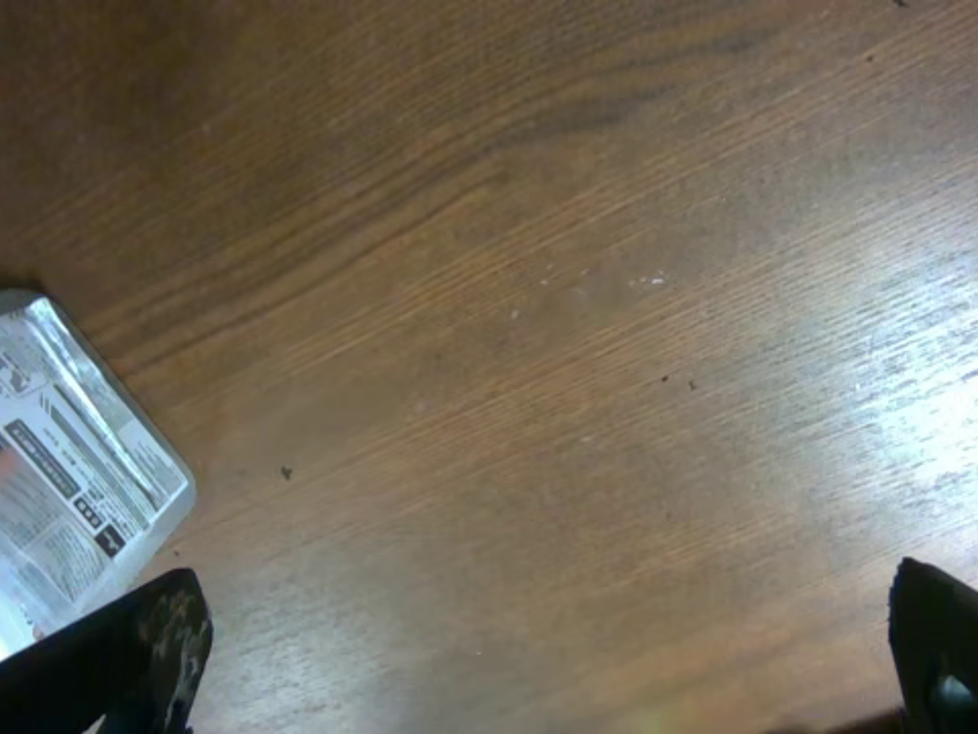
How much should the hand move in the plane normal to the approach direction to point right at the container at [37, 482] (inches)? left by 6.3 inches and down by 2.1 inches
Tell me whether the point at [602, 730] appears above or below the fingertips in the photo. below
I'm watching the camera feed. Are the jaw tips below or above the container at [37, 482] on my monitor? below
